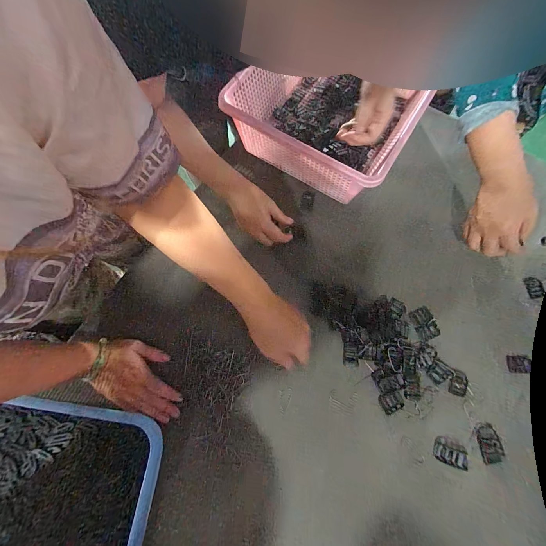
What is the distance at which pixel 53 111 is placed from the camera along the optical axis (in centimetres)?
13.2

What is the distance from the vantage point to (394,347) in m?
0.45

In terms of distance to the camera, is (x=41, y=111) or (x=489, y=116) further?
(x=489, y=116)

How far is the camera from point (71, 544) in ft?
1.22

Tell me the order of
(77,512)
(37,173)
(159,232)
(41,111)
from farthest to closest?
(77,512) → (159,232) → (37,173) → (41,111)

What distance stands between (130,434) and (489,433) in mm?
555

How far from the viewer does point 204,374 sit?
438mm

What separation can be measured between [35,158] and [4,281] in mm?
102

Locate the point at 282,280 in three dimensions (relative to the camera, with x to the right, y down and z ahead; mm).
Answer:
(16, 14, 471)

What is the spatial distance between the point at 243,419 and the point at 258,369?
0.261ft

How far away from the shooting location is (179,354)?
443mm

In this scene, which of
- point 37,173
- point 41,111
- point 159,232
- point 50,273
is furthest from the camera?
point 159,232

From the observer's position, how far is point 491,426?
0.41 meters

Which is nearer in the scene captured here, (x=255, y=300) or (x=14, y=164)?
(x=14, y=164)

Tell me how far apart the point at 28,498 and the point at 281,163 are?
0.67 m

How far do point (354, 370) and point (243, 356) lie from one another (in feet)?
0.62

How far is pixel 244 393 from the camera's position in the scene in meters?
0.44

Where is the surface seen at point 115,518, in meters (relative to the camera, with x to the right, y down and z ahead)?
(-0.230, 0.358, 0.386)

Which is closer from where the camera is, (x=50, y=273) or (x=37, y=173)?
(x=37, y=173)

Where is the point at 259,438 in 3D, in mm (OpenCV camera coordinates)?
(-23, 270, 432)

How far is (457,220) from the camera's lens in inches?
20.51

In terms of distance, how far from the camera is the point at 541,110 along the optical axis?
2.136ft

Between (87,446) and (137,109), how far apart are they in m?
0.47
